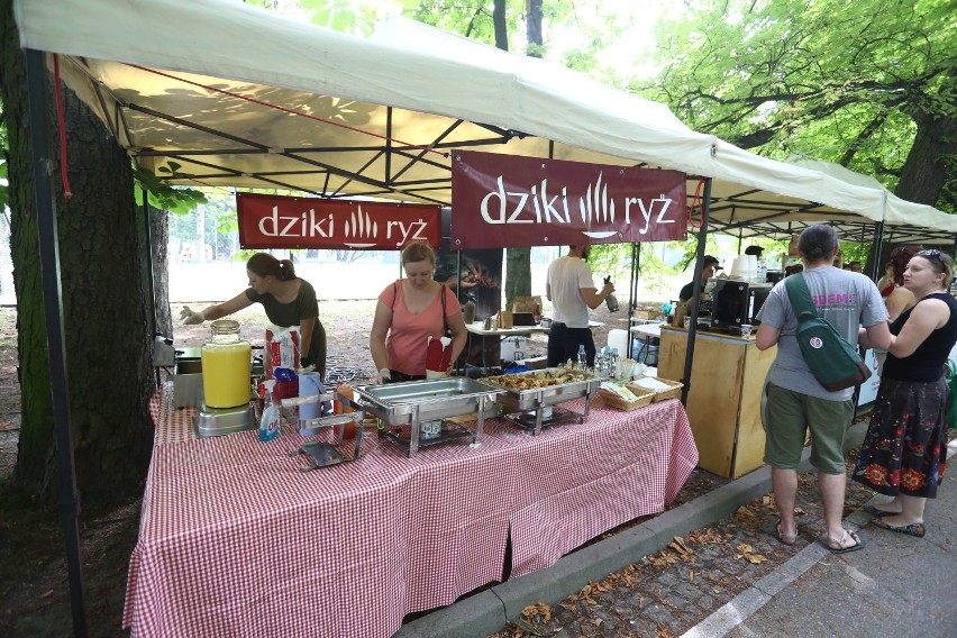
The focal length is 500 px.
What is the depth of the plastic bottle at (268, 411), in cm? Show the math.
Endpoints: (270, 379), (268, 441)
Real span ≈ 27.5 cm
Apparent span = √((270 - 268)² + (441 - 379)²) = 62 px
Depth = focal length × real span / apparent span = 500 × 27.5 / 62 = 221.8 cm
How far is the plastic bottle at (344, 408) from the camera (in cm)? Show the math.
Endpoints: (344, 383), (345, 440)
Real span ≈ 27.7 cm
Apparent span = √((345 - 344)² + (440 - 383)²) = 57 px
Depth = focal length × real span / apparent span = 500 × 27.7 / 57 = 243.0 cm
